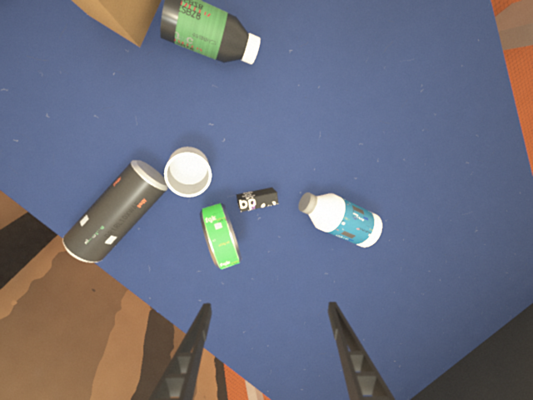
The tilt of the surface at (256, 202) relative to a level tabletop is 1°.
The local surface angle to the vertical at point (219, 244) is 77°.
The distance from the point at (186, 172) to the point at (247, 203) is 3.7 inches.
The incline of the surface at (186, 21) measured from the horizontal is 11°.
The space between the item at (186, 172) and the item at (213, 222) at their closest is 1.0 inches.
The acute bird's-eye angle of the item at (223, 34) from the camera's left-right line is 18°.
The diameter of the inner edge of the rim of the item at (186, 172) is 1.9 inches.
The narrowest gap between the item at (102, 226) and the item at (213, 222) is 2.0 inches.
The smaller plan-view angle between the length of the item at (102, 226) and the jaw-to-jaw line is 44°.
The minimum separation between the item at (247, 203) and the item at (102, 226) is 3.7 inches.
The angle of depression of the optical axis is 66°.
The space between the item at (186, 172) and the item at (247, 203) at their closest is 2.0 inches.
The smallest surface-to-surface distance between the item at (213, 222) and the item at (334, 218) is 4.0 inches.
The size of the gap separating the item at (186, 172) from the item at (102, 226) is 0.2 inches.
